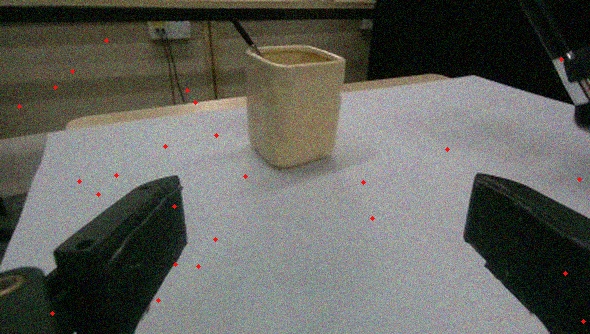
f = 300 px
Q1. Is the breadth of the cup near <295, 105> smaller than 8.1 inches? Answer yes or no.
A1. Yes.

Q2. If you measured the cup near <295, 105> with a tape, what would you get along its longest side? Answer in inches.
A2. I'd guess 5.3 inches.

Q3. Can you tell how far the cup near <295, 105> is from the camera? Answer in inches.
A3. Approximately 10.9 inches.

